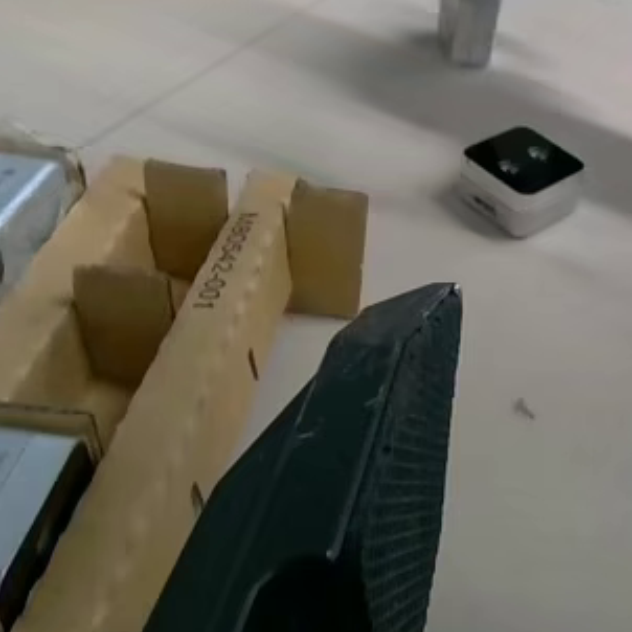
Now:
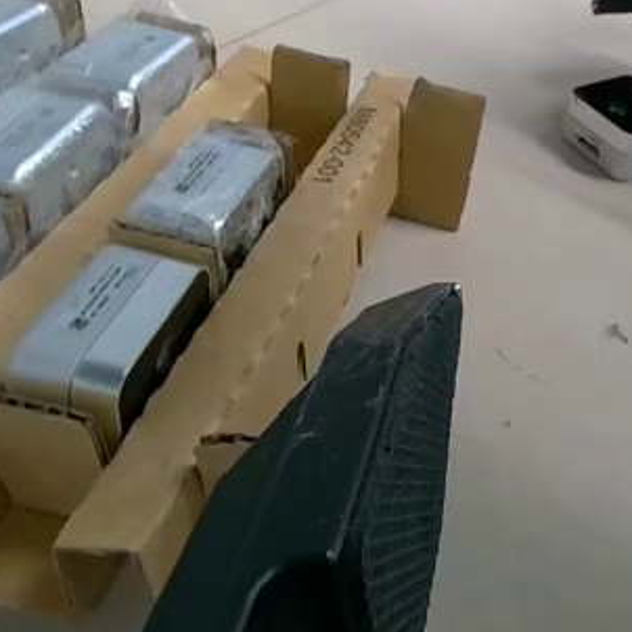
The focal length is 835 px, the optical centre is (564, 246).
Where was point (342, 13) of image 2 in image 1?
[224, 83]
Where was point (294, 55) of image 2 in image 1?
[166, 169]
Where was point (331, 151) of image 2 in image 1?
[212, 270]
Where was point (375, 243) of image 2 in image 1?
[273, 346]
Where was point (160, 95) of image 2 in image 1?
[24, 235]
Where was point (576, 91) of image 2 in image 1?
[467, 152]
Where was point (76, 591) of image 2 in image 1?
out of view
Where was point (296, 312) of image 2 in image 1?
[184, 462]
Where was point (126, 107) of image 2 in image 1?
out of view
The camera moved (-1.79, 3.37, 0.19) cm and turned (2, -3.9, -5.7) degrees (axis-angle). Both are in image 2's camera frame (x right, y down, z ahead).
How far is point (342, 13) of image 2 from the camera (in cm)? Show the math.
Match in image 1: (224, 83)
Lens distortion: small
Without the rotation = (224, 83) rotated by (-2, 3.9, 5.7) degrees = (306, 87)
Parallax in y = 87 - 13 = 74 px
Pixels from centre = 87 - 246 = -159 px
Depth = (focal length · move down - pixels from centre · move ahead) / parallax = (835 · 3.37 - (-159) · 0.19) / 74 = (2813.95 - (-30.21)) / 74 = 2844.16 / 74 = 38.4 cm
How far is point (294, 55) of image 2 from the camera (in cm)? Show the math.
Match in image 1: (166, 169)
Lens distortion: small
Without the rotation = (166, 169) rotated by (-2, 3.9, 5.7) degrees = (243, 165)
Parallax in y = 165 - 55 = 110 px
Pixels from centre = 165 - 246 = -81 px
Depth = (focal length · move down - pixels from centre · move ahead) / parallax = (835 · 3.37 - (-81) · 0.19) / 110 = (2813.95 - (-15.39)) / 110 = 2829.34 / 110 = 25.7 cm
